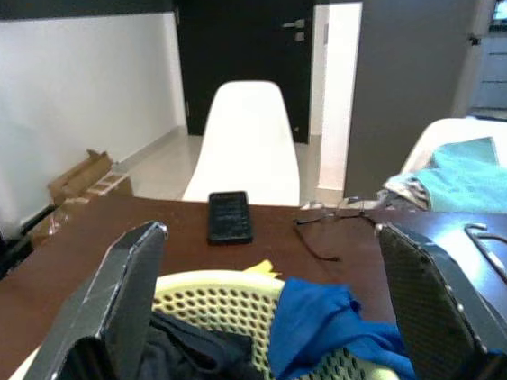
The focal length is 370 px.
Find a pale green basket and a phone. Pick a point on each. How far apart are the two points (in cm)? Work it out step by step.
Pale green basket: pixel (225, 294), depth ≈ 35.8 cm
Phone: pixel (229, 215), depth ≈ 64.9 cm
Difference across the image ≈ 5.6 cm
Depth difference = 64.9 - 35.8 = 29.1 cm
Straight-line distance = sqrt(difference across the image^2 + depth difference^2) = sqrt(5.6^2 + 29.1^2) = 29.6 cm
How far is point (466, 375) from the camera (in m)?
0.068
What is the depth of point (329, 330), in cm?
29.1
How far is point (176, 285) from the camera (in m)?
0.361
